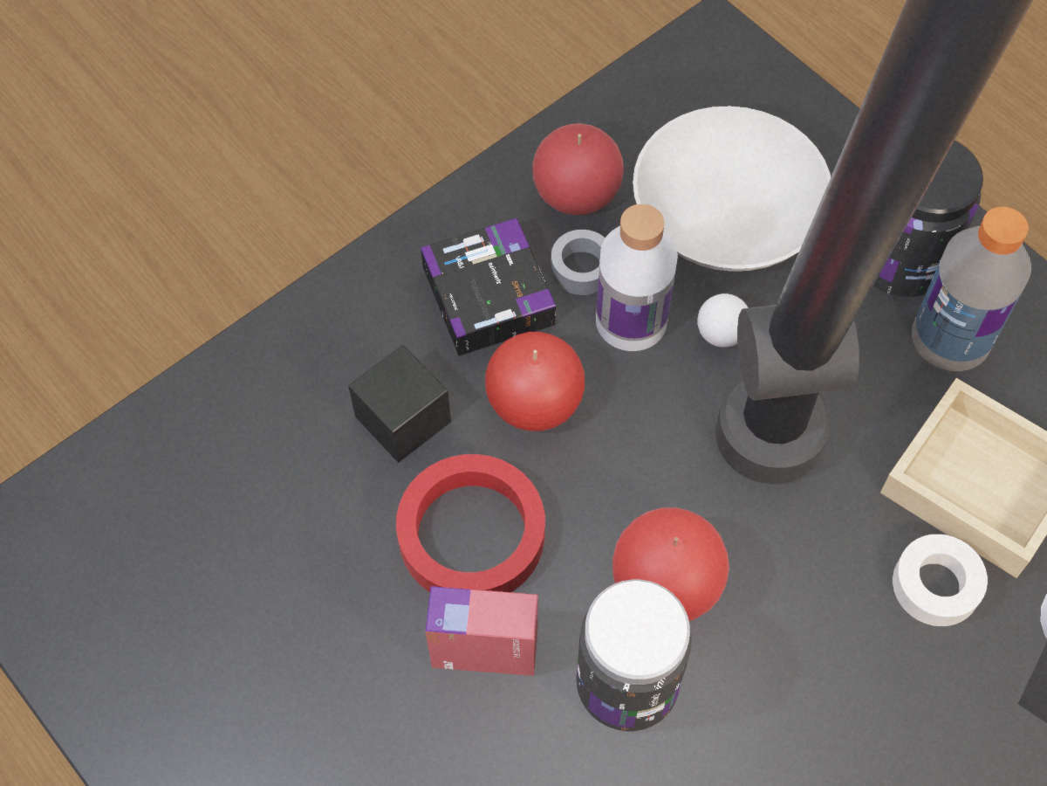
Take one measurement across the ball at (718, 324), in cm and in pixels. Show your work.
True size ≈ 3.8 cm
Edge pixels: (712, 344), (728, 294)
Size in the image = sqrt((728 - 712)^2 + (344 - 294)^2) = 52 px
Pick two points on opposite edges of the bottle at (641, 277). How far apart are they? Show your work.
True size ≈ 5.3 cm
Edge pixels: (598, 274), (673, 280)
Size in the image = sqrt((673 - 598)^2 + (280 - 274)^2) = 75 px
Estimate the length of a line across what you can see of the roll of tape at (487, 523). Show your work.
True size ≈ 10.3 cm
Edge pixels: (396, 523), (544, 523)
Size in the image = 544 - 396 = 148 px
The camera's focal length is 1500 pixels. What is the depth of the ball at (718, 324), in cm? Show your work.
Depth = focal length * true size / size in the image = 1500 * 3.8 / 52 = 109.6 cm
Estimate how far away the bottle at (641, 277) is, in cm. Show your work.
Depth = focal length * true size / size in the image = 1500 * 5.3 / 75 = 106.0 cm
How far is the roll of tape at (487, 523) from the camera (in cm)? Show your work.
Depth = focal length * true size / size in the image = 1500 * 10.3 / 148 = 104.4 cm
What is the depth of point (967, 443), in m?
1.090
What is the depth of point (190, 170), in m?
2.047
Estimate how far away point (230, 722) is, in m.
0.998
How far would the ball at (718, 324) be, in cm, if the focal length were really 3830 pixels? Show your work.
Depth = focal length * true size / size in the image = 3830 * 3.8 / 52 = 279.9 cm
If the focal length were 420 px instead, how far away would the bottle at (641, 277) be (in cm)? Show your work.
Depth = focal length * true size / size in the image = 420 * 5.3 / 75 = 29.7 cm
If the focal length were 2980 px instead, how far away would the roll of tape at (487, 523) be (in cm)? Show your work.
Depth = focal length * true size / size in the image = 2980 * 10.3 / 148 = 207.4 cm
